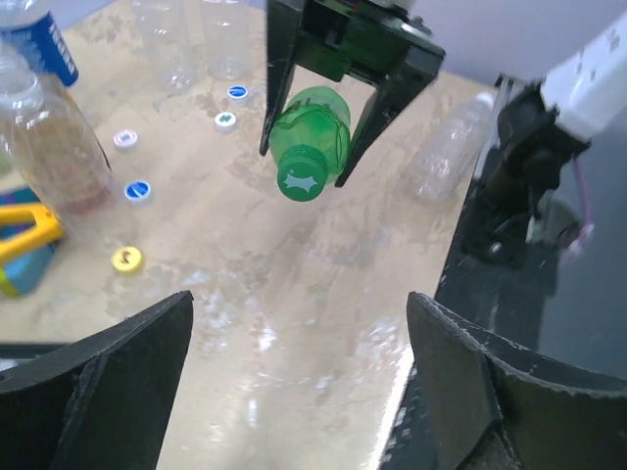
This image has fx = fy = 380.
- Would a hand coming straight in from the right edge of the frame pass the yellow cap seen at (127, 259)'s horizontal position before reaching the bottle seen at (310, 136)'s?
- No
- In standard image pixel coordinates, would the check x(the yellow cap seen at (127, 259)) > x(the bottle seen at (310, 136)) pass?
- No
- A curtain is lowered over the photo from its top edge. Which of the white cap seen at (225, 122) or the yellow cap seen at (127, 259) gets covered first?
- The white cap
